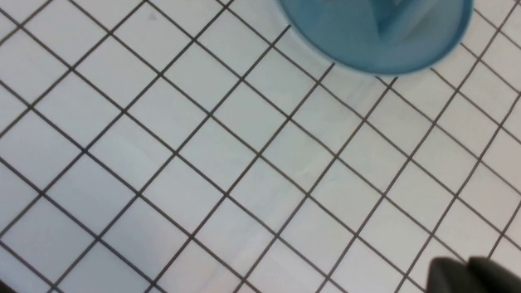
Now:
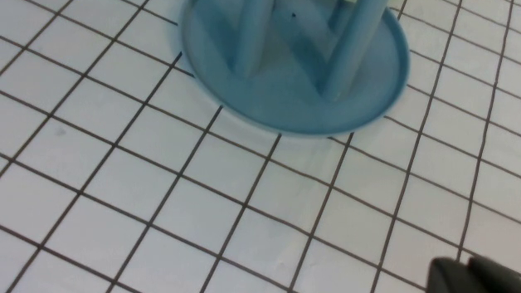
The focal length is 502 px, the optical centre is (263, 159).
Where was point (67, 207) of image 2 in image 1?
[148, 85]
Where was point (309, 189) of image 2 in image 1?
[345, 117]
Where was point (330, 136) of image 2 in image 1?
[377, 75]
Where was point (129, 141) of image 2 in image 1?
[206, 39]
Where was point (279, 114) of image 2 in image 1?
[339, 44]
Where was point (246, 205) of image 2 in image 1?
[290, 118]
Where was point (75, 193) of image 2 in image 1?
[156, 74]
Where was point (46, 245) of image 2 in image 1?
[128, 111]
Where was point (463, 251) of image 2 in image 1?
[457, 199]
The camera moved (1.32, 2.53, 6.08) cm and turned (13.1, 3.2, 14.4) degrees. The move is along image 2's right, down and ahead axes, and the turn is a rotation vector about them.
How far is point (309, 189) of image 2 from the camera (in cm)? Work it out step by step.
Same point in image 1: (345, 117)
Lens distortion: small
Corrected for the turn = (345, 117) rotated by (-13.1, -3.2, -14.4) degrees = (318, 215)
Parallax in y = 215 - 189 = 26 px
Pixels from centre = 215 - 159 = 56 px
Depth = (focal length * move down - pixels from centre * move ahead) / parallax = (502 * 2.53 - 56 * 6.08) / 26 = (1270.06 - 340.48) / 26 = 929.58 / 26 = 35.8 cm
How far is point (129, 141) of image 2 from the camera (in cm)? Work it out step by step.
Same point in image 1: (206, 39)
Lens distortion: small
Corrected for the turn = (206, 39) rotated by (-13.1, -3.2, -14.4) degrees = (166, 175)
Parallax in x = 166 - 129 = 37 px
Pixels from centre = 166 - 263 = -97 px
Depth = (focal length * move right - pixels from centre * move ahead) / parallax = (502 * 1.32 - (-97) * 6.08) / 37 = (662.64 - (-589.76)) / 37 = 1252.4 / 37 = 33.8 cm
